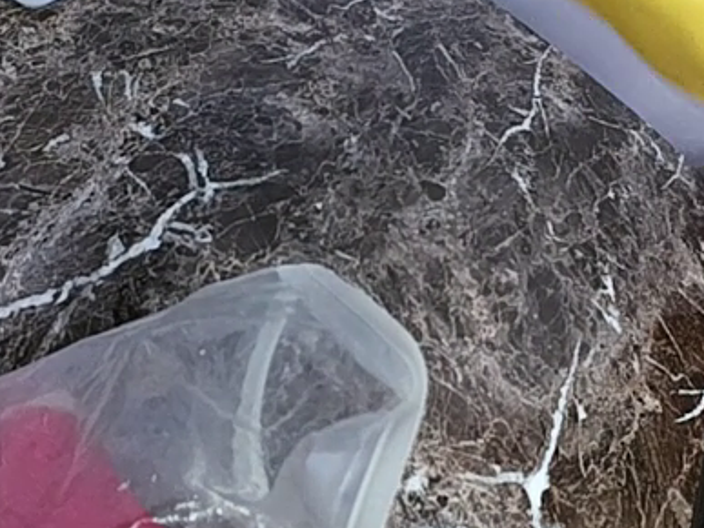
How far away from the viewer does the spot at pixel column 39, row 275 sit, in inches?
~9.5 inches
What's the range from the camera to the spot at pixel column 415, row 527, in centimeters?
~24.8 centimeters
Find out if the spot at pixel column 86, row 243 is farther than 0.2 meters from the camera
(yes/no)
yes
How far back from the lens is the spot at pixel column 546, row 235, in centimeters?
~38.6 centimeters
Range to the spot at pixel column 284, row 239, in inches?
~11.9 inches
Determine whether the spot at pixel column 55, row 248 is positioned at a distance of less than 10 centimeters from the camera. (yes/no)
no
